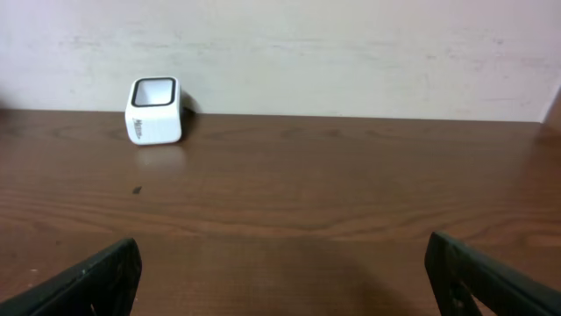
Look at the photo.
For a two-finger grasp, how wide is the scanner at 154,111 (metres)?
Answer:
0.086
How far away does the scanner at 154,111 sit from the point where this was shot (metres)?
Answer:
0.456
